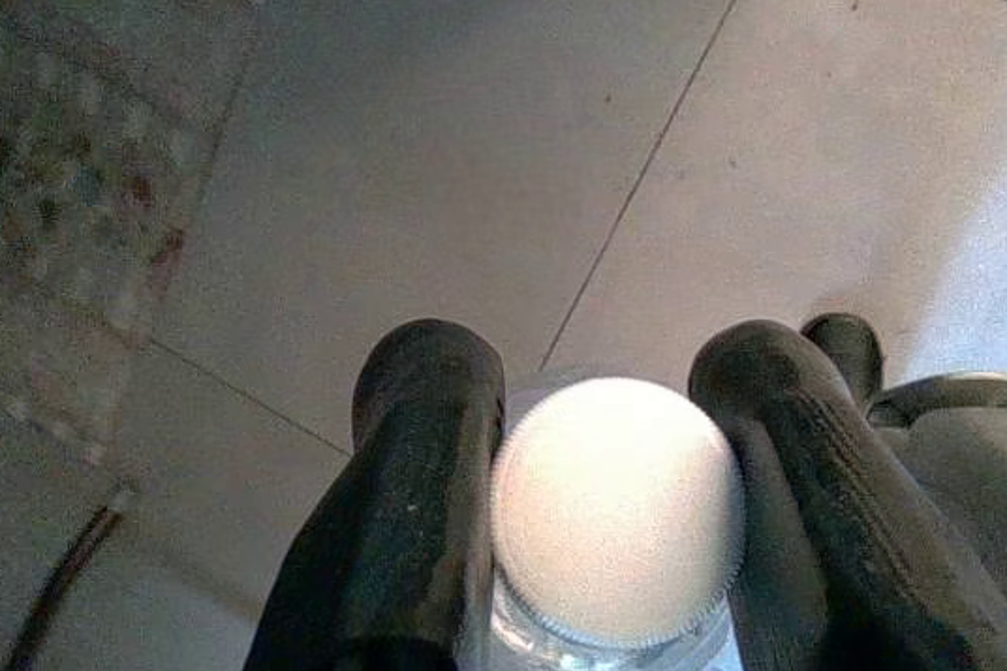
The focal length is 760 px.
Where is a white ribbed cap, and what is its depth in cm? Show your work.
Pixel: (615, 476)
Edge pixels: (618, 378), (618, 647)
Size in pixels = 647 - 378 = 269 px
Actual size ≈ 2.8 cm
Depth = focal length * actual size / size in pixels = 760 * 2.8 / 269 = 7.9 cm
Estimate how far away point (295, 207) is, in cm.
70.0
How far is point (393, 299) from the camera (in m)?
0.694
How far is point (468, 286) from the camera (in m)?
0.676
